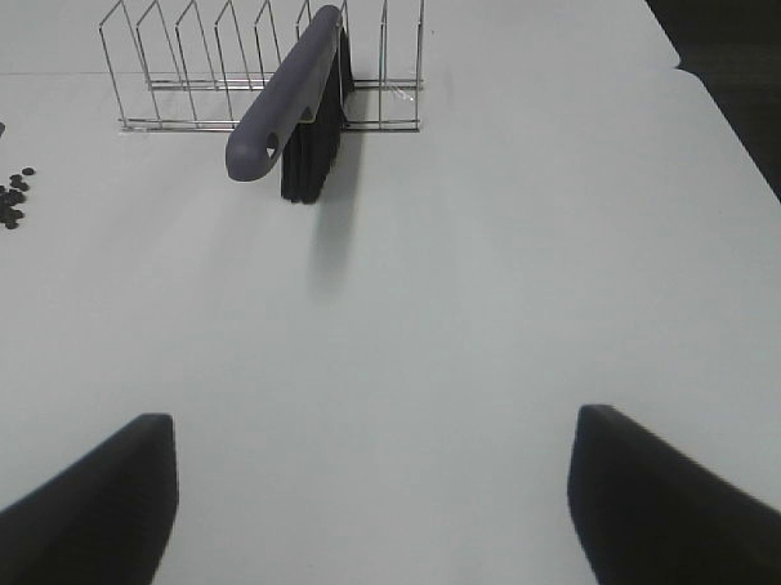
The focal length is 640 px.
The gripper needs to line up with the brush at column 294, row 90; what side-to-side move does that take (centimeters)?
=> left: 4.5 centimeters
From the tips of the fingers, how far forward along the approach axis is the brush at column 294, row 90 (centimeters)?
=> roughly 37.9 centimeters
